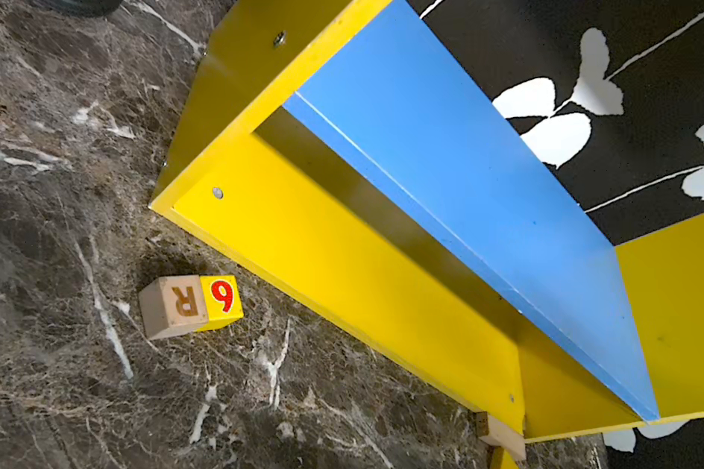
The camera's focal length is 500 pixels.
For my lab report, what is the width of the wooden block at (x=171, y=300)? ~39 millimetres
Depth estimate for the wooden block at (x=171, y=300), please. ~302 millimetres
